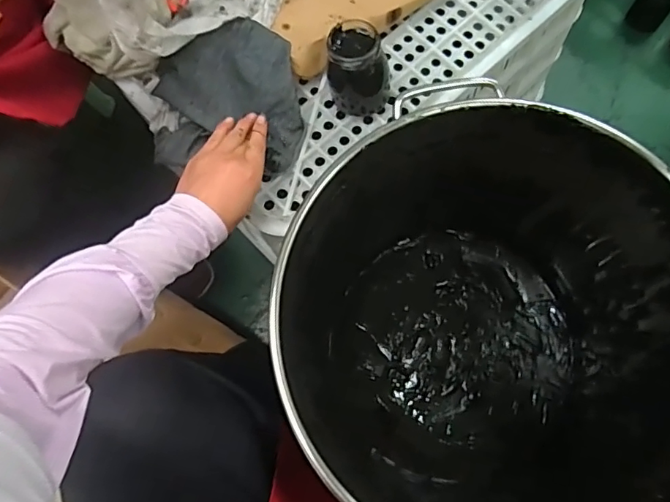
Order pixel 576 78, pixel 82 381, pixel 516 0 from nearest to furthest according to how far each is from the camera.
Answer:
1. pixel 82 381
2. pixel 516 0
3. pixel 576 78

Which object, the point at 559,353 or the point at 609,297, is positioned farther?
the point at 559,353

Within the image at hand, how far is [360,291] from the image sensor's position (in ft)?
2.637

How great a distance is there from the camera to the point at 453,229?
815 millimetres

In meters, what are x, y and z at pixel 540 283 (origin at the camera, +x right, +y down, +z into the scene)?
(0.336, 0.052, 0.783)

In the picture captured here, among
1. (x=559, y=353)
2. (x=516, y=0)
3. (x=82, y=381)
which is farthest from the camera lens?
(x=559, y=353)

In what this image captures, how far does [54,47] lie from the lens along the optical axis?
2.054 ft

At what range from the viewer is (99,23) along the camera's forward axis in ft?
1.870

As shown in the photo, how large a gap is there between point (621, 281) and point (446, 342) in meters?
0.281

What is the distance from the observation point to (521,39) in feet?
1.946

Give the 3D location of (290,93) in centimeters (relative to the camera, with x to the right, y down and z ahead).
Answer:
(-4.7, -17.3, 56.0)

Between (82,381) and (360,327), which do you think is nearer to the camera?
(82,381)

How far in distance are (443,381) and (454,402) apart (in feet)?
0.117

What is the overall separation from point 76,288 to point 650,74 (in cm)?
98.0

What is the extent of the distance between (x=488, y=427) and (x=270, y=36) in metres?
0.608

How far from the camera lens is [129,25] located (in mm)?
514

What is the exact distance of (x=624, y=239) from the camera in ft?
1.783

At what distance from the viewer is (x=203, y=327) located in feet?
2.247

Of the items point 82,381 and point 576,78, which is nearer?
point 82,381

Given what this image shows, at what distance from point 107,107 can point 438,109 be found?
0.737m

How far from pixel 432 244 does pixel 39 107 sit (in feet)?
1.849

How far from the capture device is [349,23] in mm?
510

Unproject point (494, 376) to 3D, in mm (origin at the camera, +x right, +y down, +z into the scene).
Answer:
(247, 194, 754)
